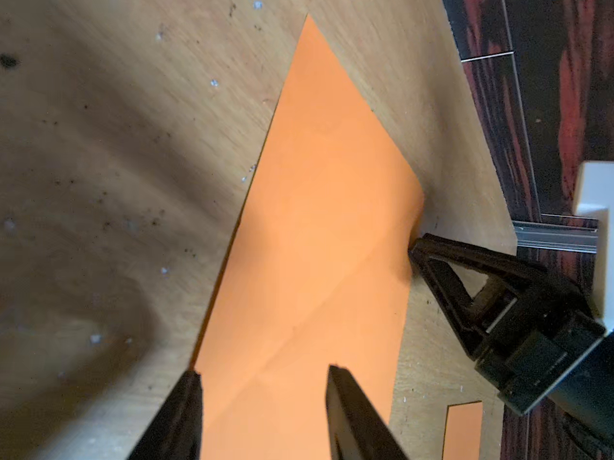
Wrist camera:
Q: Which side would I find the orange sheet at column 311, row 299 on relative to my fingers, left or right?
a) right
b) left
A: a) right
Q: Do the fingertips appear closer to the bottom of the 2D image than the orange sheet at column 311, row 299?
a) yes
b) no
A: a) yes
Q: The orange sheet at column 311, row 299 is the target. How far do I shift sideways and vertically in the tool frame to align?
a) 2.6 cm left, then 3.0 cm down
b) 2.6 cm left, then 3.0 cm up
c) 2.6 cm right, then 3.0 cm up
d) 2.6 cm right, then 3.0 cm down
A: d) 2.6 cm right, then 3.0 cm down
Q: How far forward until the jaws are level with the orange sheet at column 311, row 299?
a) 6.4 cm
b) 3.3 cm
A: a) 6.4 cm
